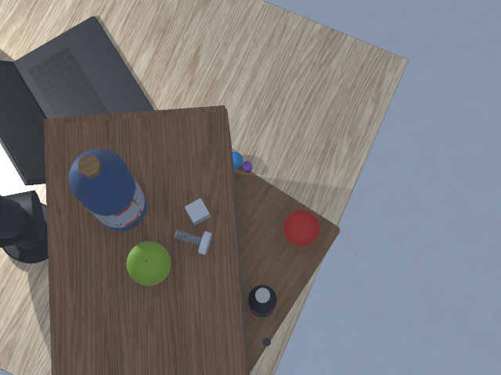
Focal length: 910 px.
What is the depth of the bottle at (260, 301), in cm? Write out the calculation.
Physical size: about 5.8 cm
Edge pixels: (248, 301), (275, 301)
Size in pixels = 275 - 248 = 27 px
Depth = focal length * physical size / size in pixels = 910 * 5.8 / 27 = 195.5 cm
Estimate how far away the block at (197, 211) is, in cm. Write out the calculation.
Physical size: about 3.6 cm
Edge pixels: (192, 202), (202, 220)
Size in pixels = sqrt((202 - 192)^2 + (220 - 202)^2) = 21 px
Depth = focal length * physical size / size in pixels = 910 * 3.6 / 21 = 156.0 cm
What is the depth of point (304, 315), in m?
2.742
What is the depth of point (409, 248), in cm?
278.1
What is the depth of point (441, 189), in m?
2.818
